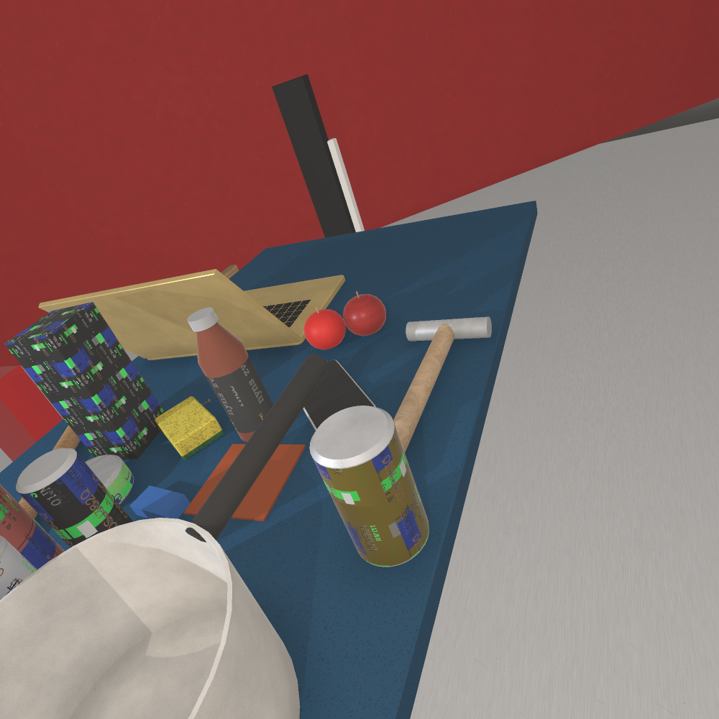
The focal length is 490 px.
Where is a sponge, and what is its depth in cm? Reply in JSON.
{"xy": [189, 427], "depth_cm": 62.1}
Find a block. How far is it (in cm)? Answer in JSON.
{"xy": [159, 503], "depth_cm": 53.5}
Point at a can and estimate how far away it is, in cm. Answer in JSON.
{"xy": [70, 496], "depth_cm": 43.0}
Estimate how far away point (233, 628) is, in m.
0.273
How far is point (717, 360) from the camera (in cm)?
169.5
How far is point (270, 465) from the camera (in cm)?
55.2
